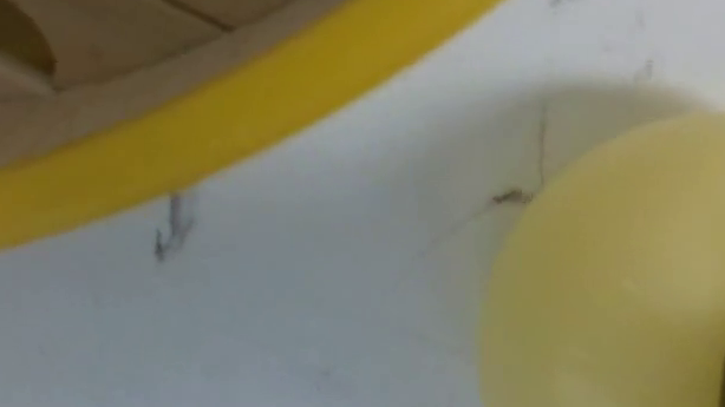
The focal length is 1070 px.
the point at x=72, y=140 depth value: 7.5cm
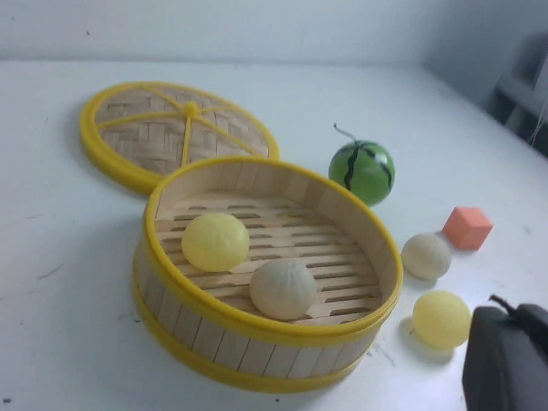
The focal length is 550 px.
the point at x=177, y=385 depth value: 39.3cm
